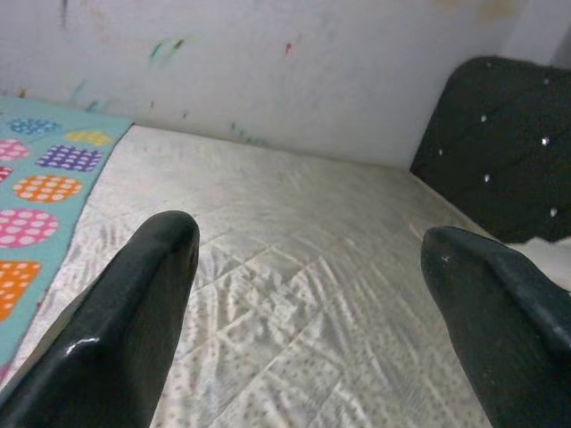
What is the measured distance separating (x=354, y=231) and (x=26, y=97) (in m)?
1.168

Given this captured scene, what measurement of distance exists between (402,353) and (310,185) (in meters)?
0.710

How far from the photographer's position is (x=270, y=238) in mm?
879

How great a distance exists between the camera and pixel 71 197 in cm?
80.9

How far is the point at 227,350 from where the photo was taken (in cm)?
55.9

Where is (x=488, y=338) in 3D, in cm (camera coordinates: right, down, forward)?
(3.9, 2.5, 7.2)

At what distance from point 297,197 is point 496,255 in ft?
3.479

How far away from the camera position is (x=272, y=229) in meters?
0.921

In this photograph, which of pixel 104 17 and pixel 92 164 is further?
pixel 104 17

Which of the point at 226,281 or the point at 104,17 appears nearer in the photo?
the point at 226,281

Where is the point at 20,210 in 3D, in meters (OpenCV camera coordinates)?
(-0.536, -0.006, 0.726)

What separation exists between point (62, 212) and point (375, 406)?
69.8cm

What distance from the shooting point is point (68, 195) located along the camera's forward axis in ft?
2.667

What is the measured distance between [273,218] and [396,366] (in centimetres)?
48.8

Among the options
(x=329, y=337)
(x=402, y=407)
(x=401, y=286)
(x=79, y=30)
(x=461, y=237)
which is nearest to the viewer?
(x=461, y=237)

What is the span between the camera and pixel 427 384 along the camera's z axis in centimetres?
60.1

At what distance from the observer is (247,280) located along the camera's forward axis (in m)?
0.720

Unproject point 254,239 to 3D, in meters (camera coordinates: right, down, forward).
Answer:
(-0.080, 0.059, 0.857)

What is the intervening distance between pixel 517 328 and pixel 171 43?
4.630 feet

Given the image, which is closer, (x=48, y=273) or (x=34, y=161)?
(x=48, y=273)

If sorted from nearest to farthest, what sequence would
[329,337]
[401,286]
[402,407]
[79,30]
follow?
1. [402,407]
2. [329,337]
3. [401,286]
4. [79,30]

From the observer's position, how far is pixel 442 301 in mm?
91

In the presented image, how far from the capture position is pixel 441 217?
4.339 ft
